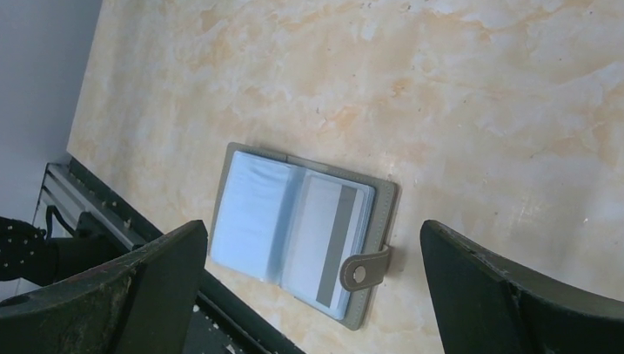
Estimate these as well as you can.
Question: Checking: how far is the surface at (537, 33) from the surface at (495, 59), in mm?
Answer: 25 millimeters

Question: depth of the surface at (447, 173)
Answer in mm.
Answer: 231 millimeters

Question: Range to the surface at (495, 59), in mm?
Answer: 220 millimeters

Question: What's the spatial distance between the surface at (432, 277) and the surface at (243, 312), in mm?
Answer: 249 millimeters

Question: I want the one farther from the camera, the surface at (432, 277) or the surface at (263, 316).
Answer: The surface at (263, 316)

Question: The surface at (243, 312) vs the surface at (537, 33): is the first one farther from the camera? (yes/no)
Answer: Yes

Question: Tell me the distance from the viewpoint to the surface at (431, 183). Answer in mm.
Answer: 237 millimeters

